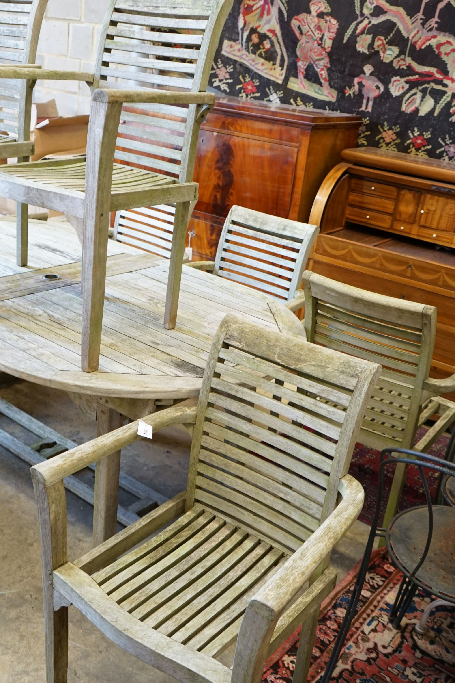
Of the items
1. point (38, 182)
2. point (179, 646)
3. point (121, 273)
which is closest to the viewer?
point (179, 646)

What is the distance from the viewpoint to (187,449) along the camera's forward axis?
9.43ft

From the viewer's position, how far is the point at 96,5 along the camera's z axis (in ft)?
14.4

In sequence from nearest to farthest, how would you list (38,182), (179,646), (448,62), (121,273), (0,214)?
1. (179,646)
2. (38,182)
3. (121,273)
4. (448,62)
5. (0,214)

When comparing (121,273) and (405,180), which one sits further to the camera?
(405,180)

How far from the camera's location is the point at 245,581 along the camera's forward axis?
1.54 meters

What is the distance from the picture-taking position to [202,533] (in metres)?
1.67

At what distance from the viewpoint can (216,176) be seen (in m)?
3.68

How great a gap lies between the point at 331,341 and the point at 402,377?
269 mm

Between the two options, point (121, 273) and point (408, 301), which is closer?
point (408, 301)

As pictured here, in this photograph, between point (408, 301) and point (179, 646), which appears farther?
point (408, 301)

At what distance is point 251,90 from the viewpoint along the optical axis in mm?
4006

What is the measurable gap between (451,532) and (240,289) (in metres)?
1.27

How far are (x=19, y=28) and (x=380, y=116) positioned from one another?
1980 millimetres

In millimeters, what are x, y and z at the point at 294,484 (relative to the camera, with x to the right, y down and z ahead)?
(156, 336, 1584)

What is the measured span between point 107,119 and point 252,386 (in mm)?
723

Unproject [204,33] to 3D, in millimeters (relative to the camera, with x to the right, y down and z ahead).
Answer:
(-69, -901, 1985)

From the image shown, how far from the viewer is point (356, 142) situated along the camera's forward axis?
376cm

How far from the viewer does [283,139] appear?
132 inches

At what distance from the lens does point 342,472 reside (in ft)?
4.86

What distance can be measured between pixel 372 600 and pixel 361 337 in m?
0.83

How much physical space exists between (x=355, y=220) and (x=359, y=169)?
0.28 metres

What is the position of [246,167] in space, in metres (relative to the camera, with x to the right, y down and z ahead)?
(0.10, -0.91, 3.54)
